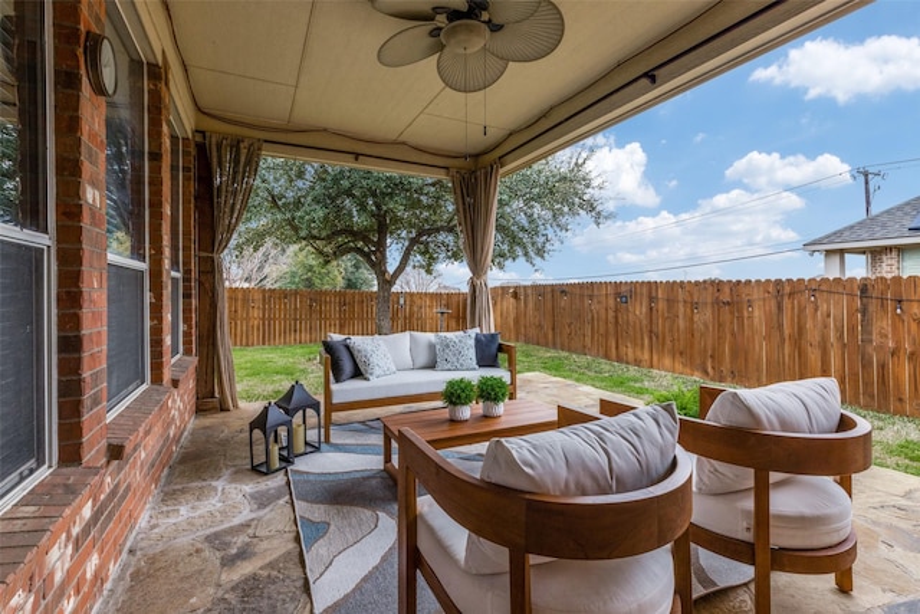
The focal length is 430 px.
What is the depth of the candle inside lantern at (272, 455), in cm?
268.8
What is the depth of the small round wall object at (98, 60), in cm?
145.7
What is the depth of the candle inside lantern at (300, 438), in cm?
294.9
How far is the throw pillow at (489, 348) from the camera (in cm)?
426.2
